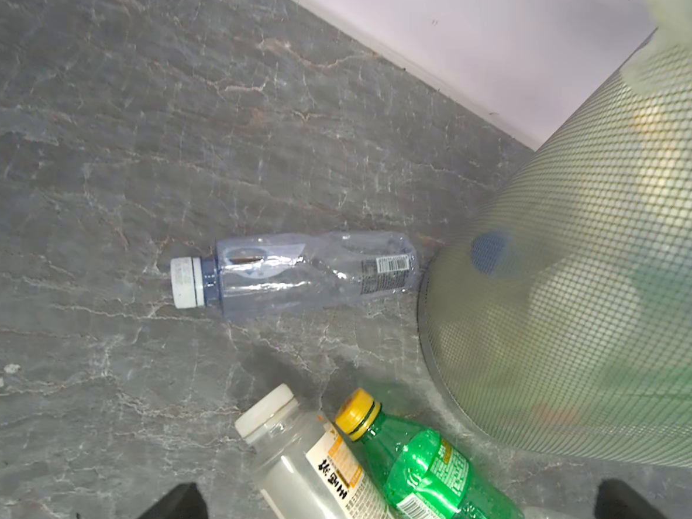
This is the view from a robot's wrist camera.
1. In the camera image, with column numbers increasing leftward, does the green bottle seen at (457, 509) have a larger or smaller column number than the gripper?
(1) larger
(2) smaller
2
2. The white cap seen at (188, 289) sits toward which compass direction, east or west, if this photo was taken with the camera level and looking south?
(1) west
(2) east
2
3. If you stood beside the camera facing the same way as the lens, which side is the white cap seen at (188, 289) on, left or right?
(1) left
(2) right
1
4. If the gripper moved a little to the left in this view, would it get closer to the green bottle seen at (457, 509)?
(1) no
(2) yes
1
